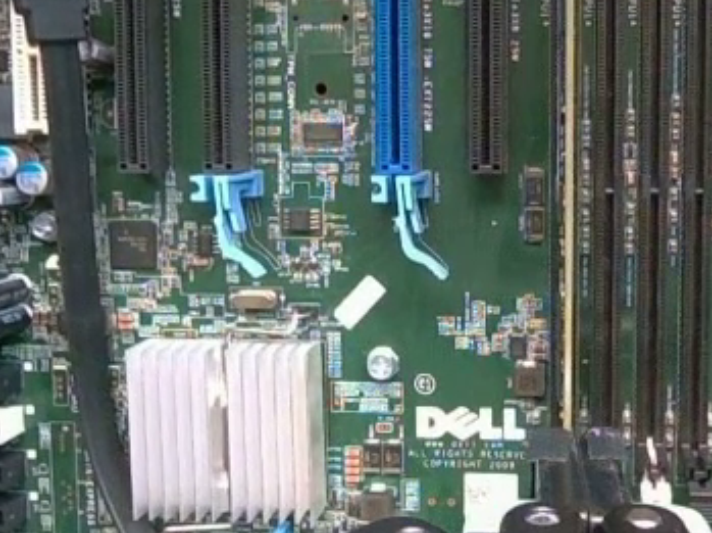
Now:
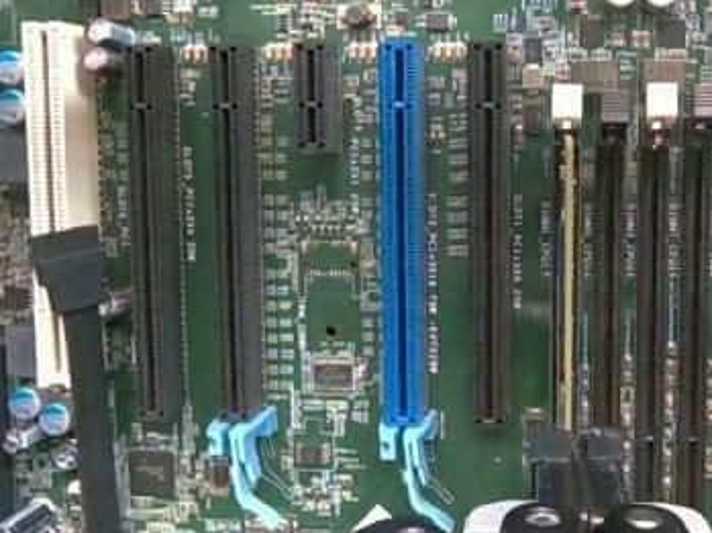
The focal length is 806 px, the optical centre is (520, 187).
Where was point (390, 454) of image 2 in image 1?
[382, 197]
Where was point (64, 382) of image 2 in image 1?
[41, 129]
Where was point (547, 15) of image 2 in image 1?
out of view
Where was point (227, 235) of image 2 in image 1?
out of view
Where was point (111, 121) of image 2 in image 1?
out of view
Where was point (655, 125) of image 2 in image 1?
out of view
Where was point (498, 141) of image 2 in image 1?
out of view
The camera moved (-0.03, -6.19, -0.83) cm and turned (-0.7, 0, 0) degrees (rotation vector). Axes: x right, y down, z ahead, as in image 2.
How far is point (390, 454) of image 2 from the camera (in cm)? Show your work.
Match in image 1: (382, 197)
Lens distortion: small
Corrected for the turn = (382, 197) rotated by (0.7, 0, 0) degrees = (382, 187)
Disparity in y = 187 − 454 = -267 px
Pixels from centre = 187 − 187 = 0 px
Depth = (focal length × move down − pixels from centre × move ahead) ÷ disparity = (806 × (-6.19) − 0 × (-0.83)) ÷ (-267) = (-4989.14 − 0) ÷ (-267) = -4989.14 ÷ (-267) = 18.7 cm
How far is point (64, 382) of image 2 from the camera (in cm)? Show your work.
Match in image 1: (41, 129)
Lens distortion: small
Corrected for the turn = (41, 129) rotated by (0.7, 0, 0) degrees = (41, 119)
Disparity in y = 119 − 382 = -263 px
Pixels from centre = 119 − 187 = -68 px
Depth = (focal length × move down − pixels from centre × move ahead) ÷ disparity = (806 × (-6.19) − (-68) × (-0.83)) ÷ (-263) = (-4989.14 − 56.44) ÷ (-263) = -5045.58 ÷ (-263) = 19.2 cm
